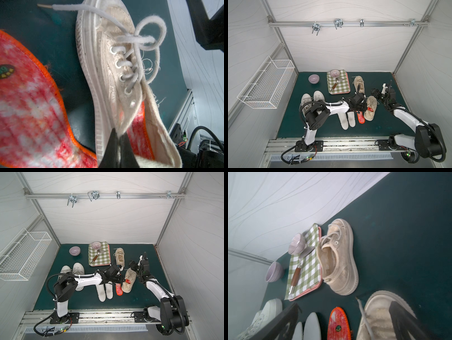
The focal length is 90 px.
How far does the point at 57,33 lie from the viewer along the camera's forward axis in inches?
5.09

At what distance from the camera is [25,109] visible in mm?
104

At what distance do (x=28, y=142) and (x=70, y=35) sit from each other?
0.13 m

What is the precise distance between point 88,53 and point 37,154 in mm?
118

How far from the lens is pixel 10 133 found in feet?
0.32

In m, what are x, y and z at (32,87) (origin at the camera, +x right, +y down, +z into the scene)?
(-0.086, 0.003, 0.109)

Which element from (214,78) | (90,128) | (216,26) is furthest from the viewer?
(214,78)

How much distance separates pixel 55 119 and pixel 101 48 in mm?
97

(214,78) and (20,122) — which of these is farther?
(214,78)

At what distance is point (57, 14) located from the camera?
0.424 ft

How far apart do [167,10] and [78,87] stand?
1.252ft

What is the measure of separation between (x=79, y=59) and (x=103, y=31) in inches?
1.77

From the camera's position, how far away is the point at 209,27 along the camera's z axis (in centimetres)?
8.8

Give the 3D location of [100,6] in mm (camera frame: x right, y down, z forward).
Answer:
(-13, -85, 110)

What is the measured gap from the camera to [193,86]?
0.41 m

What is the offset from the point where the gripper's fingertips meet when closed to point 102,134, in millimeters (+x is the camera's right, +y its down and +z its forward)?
(-18, 6, 17)

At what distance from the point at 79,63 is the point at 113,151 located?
11.8 cm

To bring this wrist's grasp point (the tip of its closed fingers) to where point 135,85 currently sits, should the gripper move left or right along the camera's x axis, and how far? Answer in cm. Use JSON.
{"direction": "right", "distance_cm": 2.0}

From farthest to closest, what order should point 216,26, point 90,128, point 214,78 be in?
point 214,78 → point 90,128 → point 216,26

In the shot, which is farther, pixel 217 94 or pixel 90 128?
pixel 217 94

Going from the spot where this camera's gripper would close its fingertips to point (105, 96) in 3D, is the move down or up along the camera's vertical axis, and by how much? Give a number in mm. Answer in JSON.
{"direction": "up", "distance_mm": 36}

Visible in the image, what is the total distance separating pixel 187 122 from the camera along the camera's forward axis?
15.08 inches

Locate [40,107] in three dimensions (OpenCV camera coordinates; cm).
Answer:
(-7.8, 2.4, 11.0)

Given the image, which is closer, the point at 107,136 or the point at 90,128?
the point at 107,136

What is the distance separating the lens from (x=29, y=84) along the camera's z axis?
0.11 m

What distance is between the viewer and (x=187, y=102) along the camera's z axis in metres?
0.39

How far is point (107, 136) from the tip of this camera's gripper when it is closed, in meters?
0.02
